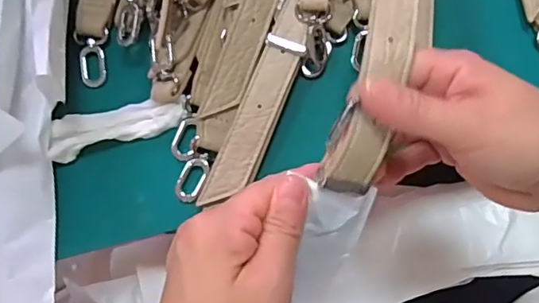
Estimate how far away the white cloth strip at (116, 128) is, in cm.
35.1
